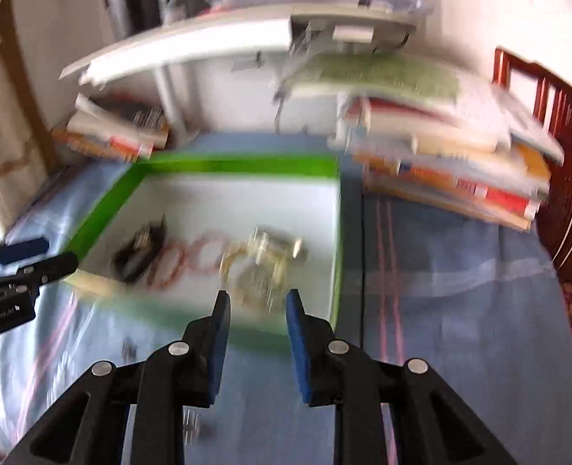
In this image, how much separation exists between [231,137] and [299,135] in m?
0.148

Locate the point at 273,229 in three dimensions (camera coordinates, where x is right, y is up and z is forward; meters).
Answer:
(-0.015, 0.003, 0.318)

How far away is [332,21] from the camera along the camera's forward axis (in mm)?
175

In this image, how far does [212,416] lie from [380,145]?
0.329 metres

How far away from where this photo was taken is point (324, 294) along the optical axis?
0.815 ft

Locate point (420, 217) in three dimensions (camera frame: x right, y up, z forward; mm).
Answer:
(174, 19, 310)

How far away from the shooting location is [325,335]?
8.5cm

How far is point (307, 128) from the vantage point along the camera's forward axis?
54.2 centimetres

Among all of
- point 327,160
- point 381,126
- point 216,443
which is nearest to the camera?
point 216,443

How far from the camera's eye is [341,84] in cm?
23.4

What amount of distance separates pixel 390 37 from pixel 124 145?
537mm

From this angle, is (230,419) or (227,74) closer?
(230,419)

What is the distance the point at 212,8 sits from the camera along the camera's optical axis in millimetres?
273

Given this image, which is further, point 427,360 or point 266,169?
point 266,169

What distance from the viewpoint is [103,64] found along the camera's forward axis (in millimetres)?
206

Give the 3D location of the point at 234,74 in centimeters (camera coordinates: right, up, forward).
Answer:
(-10.0, 32.7, 47.0)

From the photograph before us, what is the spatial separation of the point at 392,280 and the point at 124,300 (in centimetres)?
25.6

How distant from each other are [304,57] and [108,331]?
0.538 metres

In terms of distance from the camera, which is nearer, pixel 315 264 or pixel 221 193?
pixel 315 264

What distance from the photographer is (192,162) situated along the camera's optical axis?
31.8 centimetres

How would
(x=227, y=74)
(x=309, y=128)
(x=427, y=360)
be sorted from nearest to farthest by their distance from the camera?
(x=427, y=360)
(x=227, y=74)
(x=309, y=128)

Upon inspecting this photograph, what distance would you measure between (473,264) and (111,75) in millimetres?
476

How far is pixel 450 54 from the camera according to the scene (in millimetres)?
354
